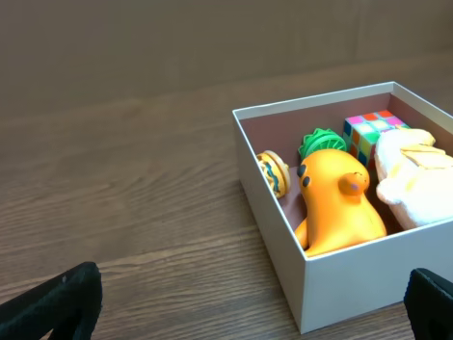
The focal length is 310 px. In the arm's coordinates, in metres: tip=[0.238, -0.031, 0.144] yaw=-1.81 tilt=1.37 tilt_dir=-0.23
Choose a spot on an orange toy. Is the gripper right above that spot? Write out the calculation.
Orange toy: at (337, 201)
Going straight down, the gripper lands: below the image
Gap right in the image: about 0.062 m
Gap up in the image: about 0.125 m
Image right, in the arm's axes = (cos(yaw), sin(yaw)) = (cos(-1.81), sin(-1.81)) = (-0.237, -0.972)
Image up, in the arm's axes = (-sin(yaw), cos(yaw)) = (0.972, -0.237)
Move = gap right * image right + gap up * image up = 0.062 * (-0.237, -0.972) + 0.125 * (0.972, -0.237) = (0.107, -0.090) m
Goal = tip + move = (0.238, -0.031) + (0.107, -0.090) = (0.345, -0.121) m
Distance to move = sqrt(0.107^2 + (-0.090)^2) = 0.140 m
Lined up (within 0.02 m)? 0.140 >= 0.02, so no
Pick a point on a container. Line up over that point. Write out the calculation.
Container: at (399, 263)
Going straight down, the gripper lands: below the image
Gap right in the image: about 0.091 m
Gap up in the image: about 0.069 m
Image right, in the arm's axes = (cos(yaw), sin(yaw)) = (cos(-1.81), sin(-1.81)) = (-0.237, -0.972)
Image up, in the arm's axes = (-sin(yaw), cos(yaw)) = (0.972, -0.237)
Move = gap right * image right + gap up * image up = 0.091 * (-0.237, -0.972) + 0.069 * (0.972, -0.237) = (0.046, -0.105) m
Goal = tip + move = (0.238, -0.031) + (0.046, -0.105) = (0.284, -0.136) m
Distance to move = sqrt(0.046^2 + (-0.105)^2) = 0.115 m
Lined up to begin with (within 0.02 m)? 0.115 >= 0.02, so no
